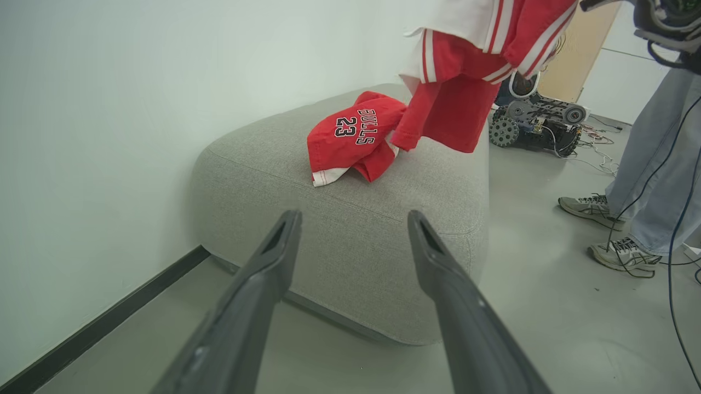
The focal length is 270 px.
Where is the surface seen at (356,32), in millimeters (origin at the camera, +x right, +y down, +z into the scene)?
(15, -598, 874)

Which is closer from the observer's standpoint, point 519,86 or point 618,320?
point 618,320

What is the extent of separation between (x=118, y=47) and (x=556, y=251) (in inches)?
46.84

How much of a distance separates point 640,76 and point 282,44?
11.188 feet

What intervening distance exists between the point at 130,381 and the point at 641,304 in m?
1.233

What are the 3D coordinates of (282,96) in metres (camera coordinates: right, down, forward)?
(-0.180, -0.293, 0.674)

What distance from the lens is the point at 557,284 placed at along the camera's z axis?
0.737m

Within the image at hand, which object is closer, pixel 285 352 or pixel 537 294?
pixel 285 352

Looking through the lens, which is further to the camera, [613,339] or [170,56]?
[613,339]

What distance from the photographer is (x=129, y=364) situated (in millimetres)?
431

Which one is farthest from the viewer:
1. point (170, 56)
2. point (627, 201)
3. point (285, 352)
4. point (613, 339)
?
point (627, 201)

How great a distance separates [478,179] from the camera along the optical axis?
1.634ft

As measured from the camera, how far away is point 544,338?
59.0 centimetres

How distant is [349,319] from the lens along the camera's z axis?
1.556ft

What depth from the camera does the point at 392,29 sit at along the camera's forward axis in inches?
43.52

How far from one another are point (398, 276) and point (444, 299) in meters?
0.313

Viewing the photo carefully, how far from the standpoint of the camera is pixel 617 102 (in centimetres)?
245.1

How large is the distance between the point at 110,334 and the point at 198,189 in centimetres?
31.5

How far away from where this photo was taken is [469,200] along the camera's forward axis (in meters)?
0.424

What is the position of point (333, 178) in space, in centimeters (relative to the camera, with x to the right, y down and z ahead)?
(-2.9, -4.7, 40.1)

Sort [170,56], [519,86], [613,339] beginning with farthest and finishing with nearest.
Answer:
[519,86] → [613,339] → [170,56]

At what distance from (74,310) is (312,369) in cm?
41.1

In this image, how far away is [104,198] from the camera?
0.393 metres
